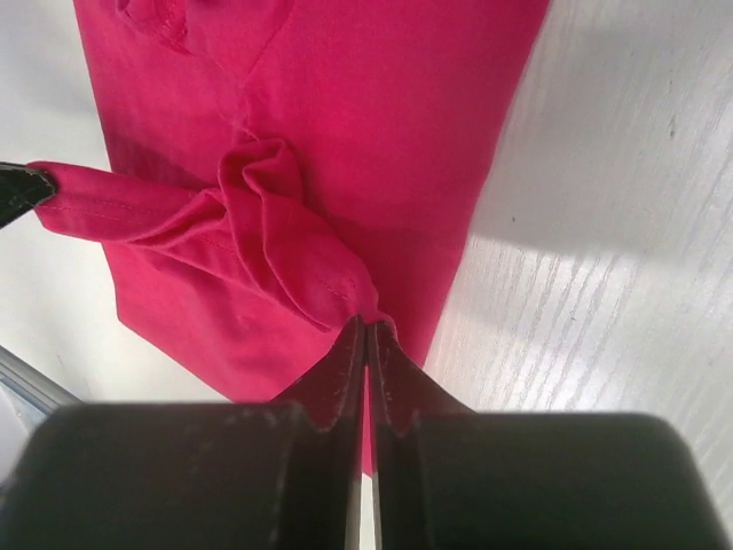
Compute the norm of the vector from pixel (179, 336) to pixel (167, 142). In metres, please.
0.123 metres
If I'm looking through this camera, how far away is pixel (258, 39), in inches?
6.7 inches
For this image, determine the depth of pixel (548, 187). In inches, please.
5.8 inches
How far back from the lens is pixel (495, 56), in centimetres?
13.9 centimetres
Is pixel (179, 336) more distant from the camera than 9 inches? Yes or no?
yes
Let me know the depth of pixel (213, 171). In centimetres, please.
21.9 centimetres
